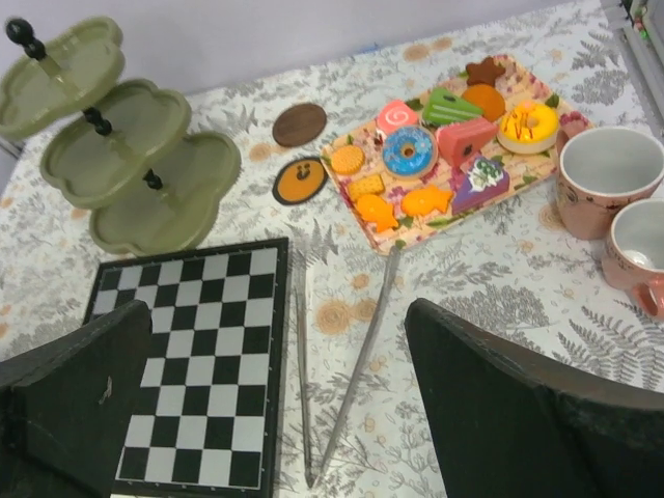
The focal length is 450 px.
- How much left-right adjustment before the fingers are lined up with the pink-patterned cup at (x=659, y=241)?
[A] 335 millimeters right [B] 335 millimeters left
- [A]
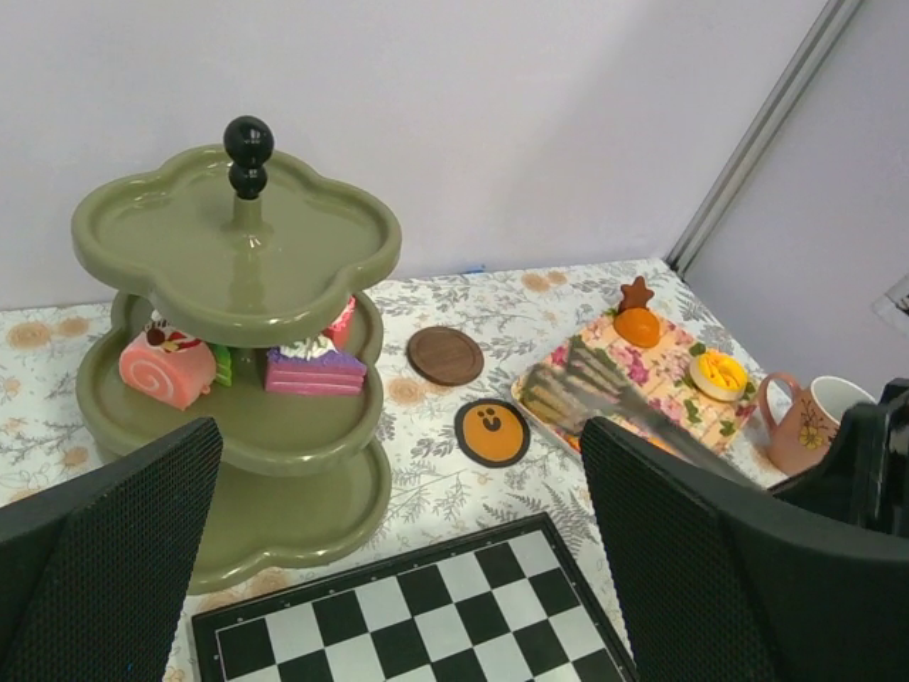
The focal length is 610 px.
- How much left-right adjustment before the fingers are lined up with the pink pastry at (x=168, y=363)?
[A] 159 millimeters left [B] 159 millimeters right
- [A]
